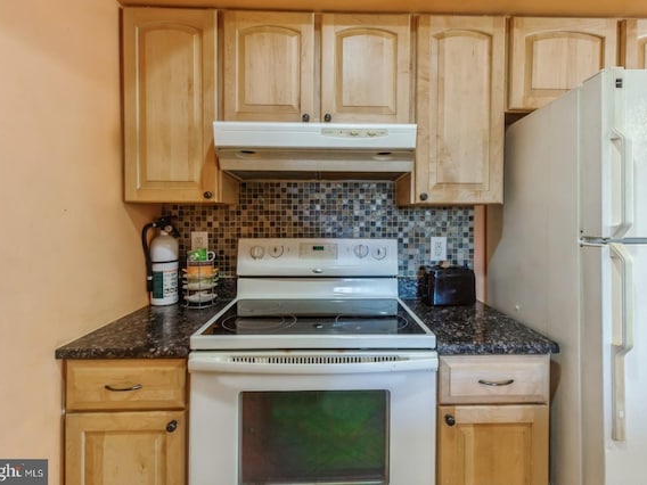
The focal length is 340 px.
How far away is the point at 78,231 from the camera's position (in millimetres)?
1166

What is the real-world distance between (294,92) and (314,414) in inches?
48.0

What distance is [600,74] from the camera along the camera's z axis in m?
0.92

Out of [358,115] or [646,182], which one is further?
[358,115]

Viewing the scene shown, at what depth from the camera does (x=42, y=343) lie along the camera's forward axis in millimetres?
1032

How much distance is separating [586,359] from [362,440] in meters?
0.74

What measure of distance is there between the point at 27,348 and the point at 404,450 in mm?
1164

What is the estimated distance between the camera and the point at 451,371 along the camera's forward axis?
111 centimetres

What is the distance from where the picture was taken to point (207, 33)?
1.37 meters

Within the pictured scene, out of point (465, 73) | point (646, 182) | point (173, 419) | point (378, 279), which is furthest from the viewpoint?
point (378, 279)

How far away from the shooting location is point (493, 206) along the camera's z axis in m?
1.64

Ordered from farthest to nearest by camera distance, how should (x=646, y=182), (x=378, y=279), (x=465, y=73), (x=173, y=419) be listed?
(x=378, y=279) → (x=465, y=73) → (x=173, y=419) → (x=646, y=182)

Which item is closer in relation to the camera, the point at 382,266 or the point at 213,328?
the point at 213,328

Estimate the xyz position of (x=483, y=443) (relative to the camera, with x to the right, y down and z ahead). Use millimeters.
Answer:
(534, 669, 1108)

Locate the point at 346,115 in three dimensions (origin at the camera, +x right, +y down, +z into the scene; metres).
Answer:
(0.10, -0.52, 1.39)

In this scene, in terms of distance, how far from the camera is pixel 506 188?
4.85 ft

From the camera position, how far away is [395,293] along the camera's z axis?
5.36 feet

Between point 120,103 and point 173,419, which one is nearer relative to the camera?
point 173,419

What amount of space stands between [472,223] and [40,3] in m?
1.83

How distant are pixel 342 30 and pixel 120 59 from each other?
0.91 m

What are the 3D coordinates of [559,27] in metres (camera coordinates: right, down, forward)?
(0.97, -0.88, 1.36)

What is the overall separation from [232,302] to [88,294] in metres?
0.57

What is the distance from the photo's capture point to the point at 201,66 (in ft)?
4.52
